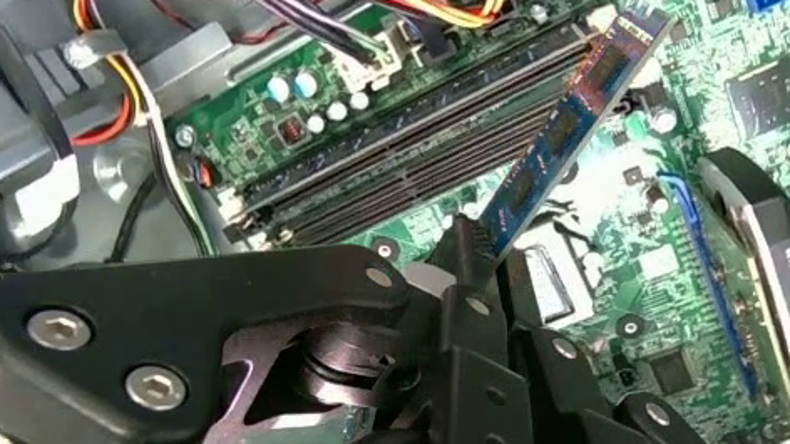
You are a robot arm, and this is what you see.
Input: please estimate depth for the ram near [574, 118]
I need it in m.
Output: Roughly 0.156 meters from the viewpoint.
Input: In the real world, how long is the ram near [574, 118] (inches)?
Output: 2.4 inches end to end.
